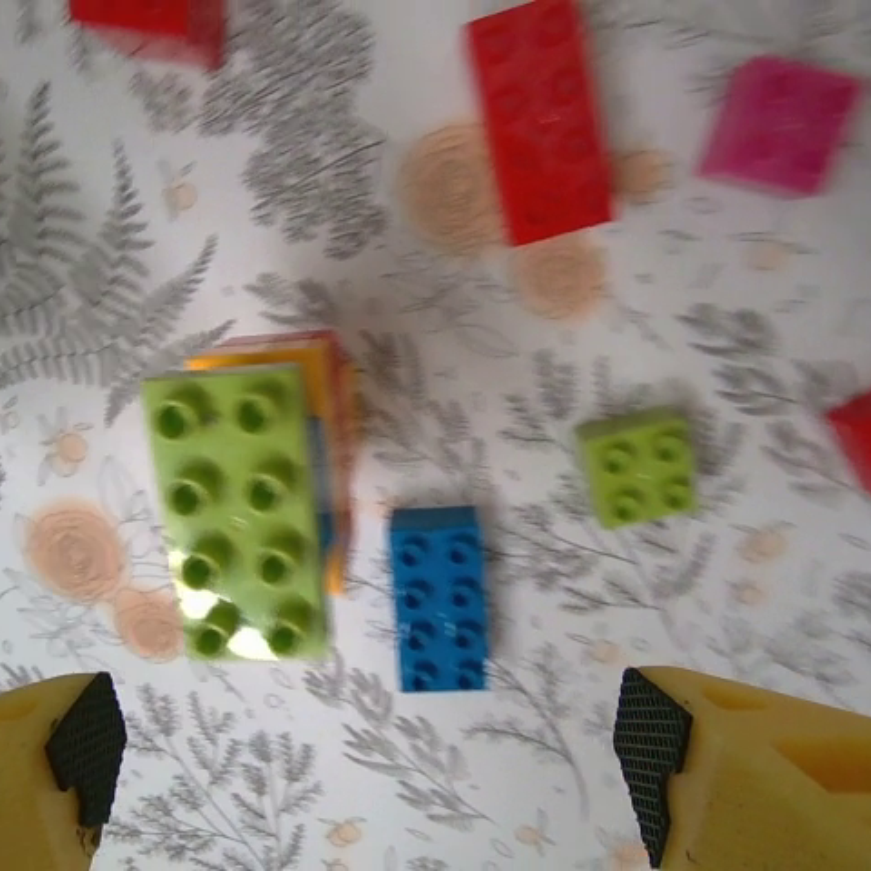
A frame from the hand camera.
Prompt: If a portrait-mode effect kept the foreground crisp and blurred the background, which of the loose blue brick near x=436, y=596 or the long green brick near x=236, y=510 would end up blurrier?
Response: the loose blue brick

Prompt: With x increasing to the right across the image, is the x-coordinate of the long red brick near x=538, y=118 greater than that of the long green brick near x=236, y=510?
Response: yes

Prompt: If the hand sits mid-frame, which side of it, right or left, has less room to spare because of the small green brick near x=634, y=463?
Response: right

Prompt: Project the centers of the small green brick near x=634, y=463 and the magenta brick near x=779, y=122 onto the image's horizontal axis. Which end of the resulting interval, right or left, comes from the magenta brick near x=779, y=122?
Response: right

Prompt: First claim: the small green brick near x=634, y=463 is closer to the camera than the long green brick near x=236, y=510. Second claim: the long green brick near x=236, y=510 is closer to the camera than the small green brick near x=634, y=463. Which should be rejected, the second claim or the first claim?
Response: the first claim

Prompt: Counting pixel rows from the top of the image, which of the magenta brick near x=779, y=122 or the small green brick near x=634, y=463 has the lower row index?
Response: the magenta brick

